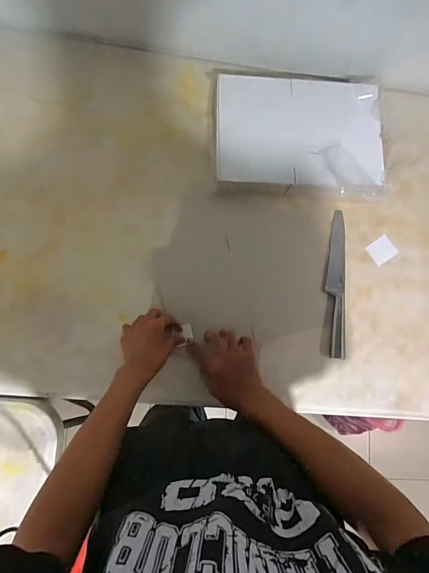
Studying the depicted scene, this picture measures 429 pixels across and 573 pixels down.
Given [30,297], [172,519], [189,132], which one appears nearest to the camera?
[172,519]

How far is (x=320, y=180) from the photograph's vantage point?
2.322 ft

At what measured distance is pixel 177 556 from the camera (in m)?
0.258

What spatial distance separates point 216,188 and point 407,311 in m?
0.479

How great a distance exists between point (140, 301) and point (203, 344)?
0.492 ft

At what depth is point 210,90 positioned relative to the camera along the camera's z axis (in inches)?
29.07

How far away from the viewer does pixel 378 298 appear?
2.373 ft

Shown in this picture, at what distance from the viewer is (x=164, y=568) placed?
0.813ft

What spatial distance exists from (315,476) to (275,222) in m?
0.463

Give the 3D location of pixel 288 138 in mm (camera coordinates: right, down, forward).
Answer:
(154, -308, 707)

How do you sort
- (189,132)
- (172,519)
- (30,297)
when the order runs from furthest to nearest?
(189,132), (30,297), (172,519)

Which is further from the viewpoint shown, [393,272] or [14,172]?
[393,272]

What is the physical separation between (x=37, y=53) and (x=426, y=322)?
102.2cm

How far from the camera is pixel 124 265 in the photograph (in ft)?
2.205

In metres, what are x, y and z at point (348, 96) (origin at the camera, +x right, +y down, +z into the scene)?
(0.284, -0.403, 0.720)

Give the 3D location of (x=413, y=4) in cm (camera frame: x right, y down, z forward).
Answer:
(38.7, -54.7, 66.1)

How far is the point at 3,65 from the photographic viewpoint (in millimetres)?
714

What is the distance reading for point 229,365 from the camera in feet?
2.025

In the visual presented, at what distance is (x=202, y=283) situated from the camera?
2.286ft

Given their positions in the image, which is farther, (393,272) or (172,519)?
(393,272)

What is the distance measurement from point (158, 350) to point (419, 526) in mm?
405

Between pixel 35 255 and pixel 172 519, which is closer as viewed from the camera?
pixel 172 519

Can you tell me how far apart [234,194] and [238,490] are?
1.779 feet
